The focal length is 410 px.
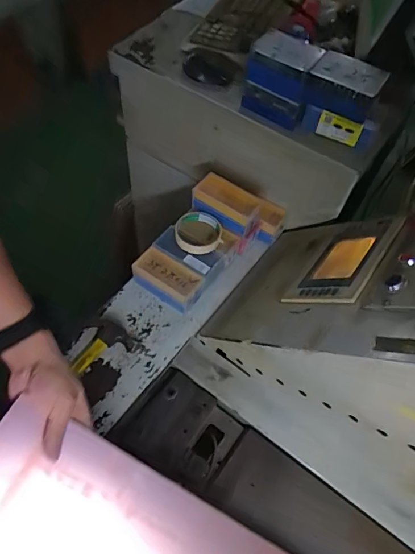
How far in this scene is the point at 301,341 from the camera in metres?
0.55

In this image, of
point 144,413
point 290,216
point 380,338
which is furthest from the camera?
point 290,216

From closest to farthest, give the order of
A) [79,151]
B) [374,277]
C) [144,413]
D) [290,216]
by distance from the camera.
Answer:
[374,277] < [144,413] < [290,216] < [79,151]

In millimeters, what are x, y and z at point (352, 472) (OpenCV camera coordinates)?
(238, 322, 679)

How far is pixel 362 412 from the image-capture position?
21.81 inches

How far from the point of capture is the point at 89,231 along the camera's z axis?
5.305ft

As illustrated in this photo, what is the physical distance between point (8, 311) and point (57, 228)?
1216 millimetres

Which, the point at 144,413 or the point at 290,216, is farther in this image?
the point at 290,216

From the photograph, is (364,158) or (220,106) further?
(220,106)

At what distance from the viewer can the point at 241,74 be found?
0.74 metres

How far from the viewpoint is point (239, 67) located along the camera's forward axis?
0.76 meters

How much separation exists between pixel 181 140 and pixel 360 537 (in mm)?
789

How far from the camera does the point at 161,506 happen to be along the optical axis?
0.52 meters

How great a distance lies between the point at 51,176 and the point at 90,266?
1.222ft

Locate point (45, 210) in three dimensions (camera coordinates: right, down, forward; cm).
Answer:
(-63.4, -25.9, 161.5)

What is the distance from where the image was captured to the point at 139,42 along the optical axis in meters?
0.85

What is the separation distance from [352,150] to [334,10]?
0.50 metres

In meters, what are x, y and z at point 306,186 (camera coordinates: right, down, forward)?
(0.186, -0.169, 0.776)

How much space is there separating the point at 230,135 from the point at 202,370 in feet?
1.48

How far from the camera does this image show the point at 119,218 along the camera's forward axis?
1570mm

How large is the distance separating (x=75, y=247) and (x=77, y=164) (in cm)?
32.2

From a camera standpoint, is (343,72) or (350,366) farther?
(343,72)

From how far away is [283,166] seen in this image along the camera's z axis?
0.77 meters
